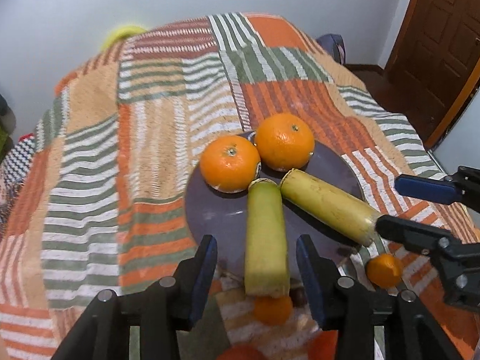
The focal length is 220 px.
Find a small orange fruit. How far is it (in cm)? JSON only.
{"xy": [230, 163], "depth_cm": 21.0}
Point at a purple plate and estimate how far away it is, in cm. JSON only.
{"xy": [214, 213], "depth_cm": 21.9}
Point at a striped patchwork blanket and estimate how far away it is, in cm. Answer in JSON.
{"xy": [96, 219], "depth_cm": 21.3}
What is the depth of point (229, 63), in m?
0.35
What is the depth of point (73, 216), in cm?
20.7
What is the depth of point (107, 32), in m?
0.69
